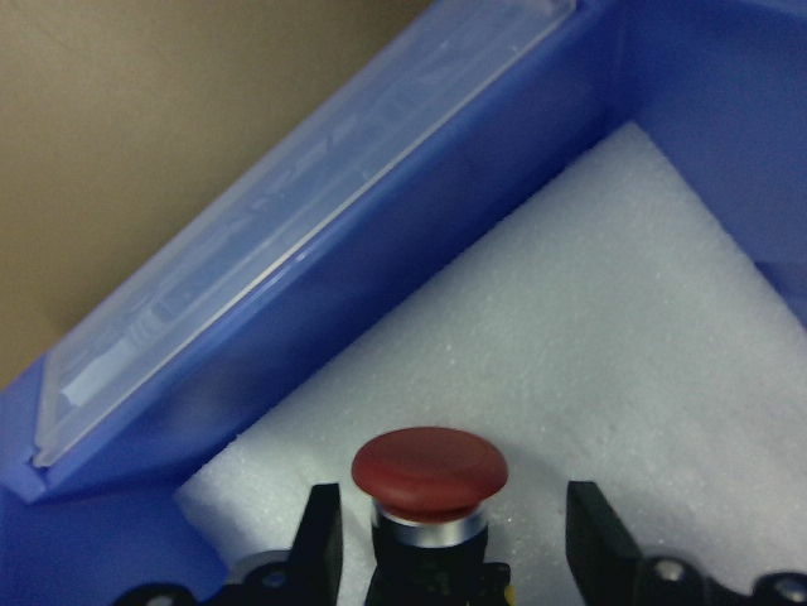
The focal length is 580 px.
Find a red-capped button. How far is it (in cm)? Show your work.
Position in the image: (430, 474)
Edges: (353, 474), (507, 474)
Apparent size = 507 − 353 = 154 px
Physical size ≈ 3.6 cm
Depth = focal length × physical size ÷ apparent size = 580 × 3.6 ÷ 154 = 13.6 cm
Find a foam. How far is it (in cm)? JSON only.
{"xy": [607, 337], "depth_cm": 16.0}
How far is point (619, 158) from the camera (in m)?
0.156
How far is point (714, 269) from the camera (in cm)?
15.6
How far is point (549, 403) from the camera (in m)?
0.162
